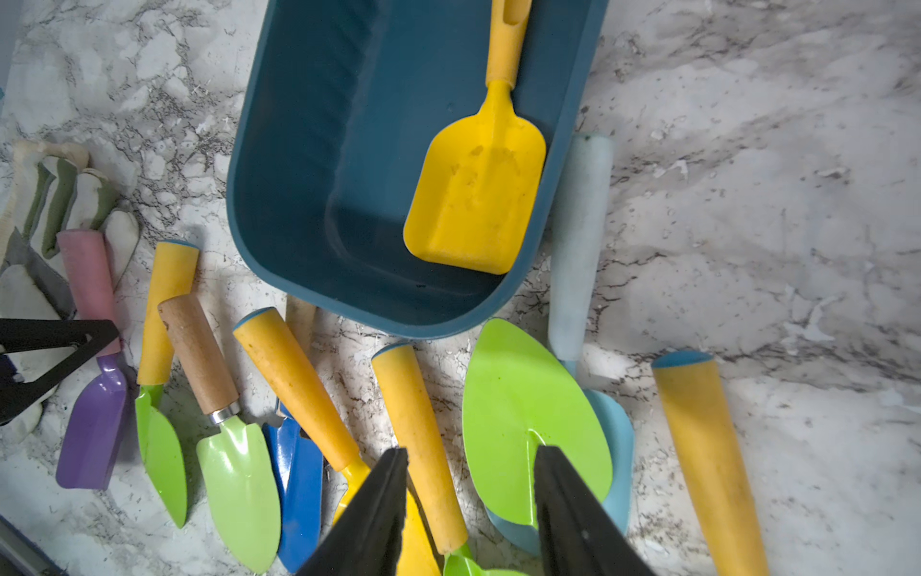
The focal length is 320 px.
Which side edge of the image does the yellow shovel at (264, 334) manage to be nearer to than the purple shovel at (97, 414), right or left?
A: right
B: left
A
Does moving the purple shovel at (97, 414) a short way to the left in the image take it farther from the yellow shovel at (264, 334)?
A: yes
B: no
A
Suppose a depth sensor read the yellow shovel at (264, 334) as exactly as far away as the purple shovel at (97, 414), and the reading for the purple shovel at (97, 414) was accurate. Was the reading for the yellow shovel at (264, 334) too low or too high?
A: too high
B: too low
A
